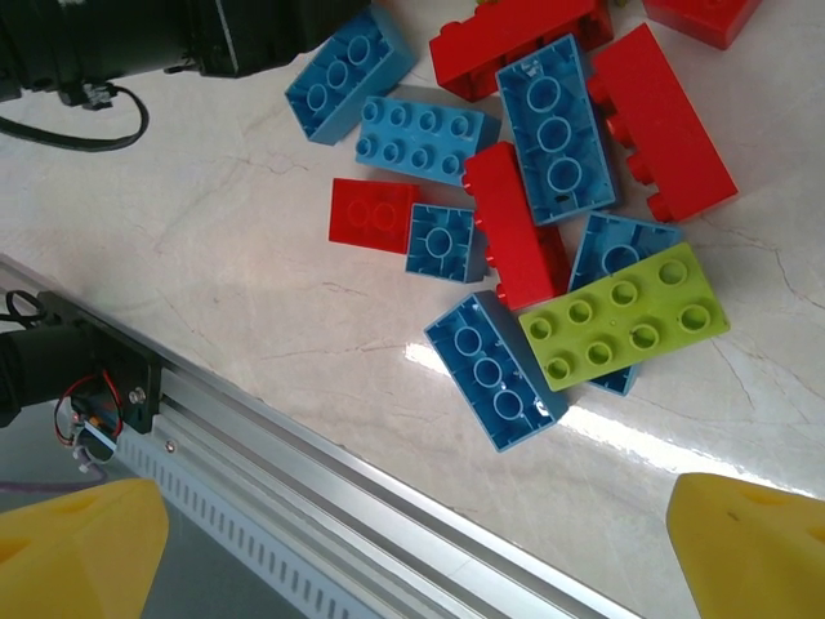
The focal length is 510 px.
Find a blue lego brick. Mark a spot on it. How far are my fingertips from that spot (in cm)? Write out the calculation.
Where the fingertips would meet: at (414, 502), depth ≈ 9.3 cm
Blue lego brick: at (477, 338), depth ≈ 22.9 cm
Ahead = object depth - fingertip depth = 22.9 - 9.3 = 13.6 cm
Right of the fingertips ≈ 3.1 cm
Down from the fingertips ≈ -2.3 cm
Straight-line distance = sqrt(ahead^2 + right^2 + down^2) = sqrt(13.6^2 + 3.1^2 + (-2.3)^2) = 14.1 cm
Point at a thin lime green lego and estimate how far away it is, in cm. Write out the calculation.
Location: (654, 308)
Edge pixels: (538, 360), (708, 285)
Size in pixels = sqrt((708 - 538)^2 + (360 - 285)^2) = 186 px
Real size ≈ 6.2 cm
Depth = focal length * real size / size in pixels = 510 * 6.2 / 186 = 17.0 cm
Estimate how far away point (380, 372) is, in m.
0.278
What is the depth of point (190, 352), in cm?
37.5
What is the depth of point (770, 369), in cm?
18.1
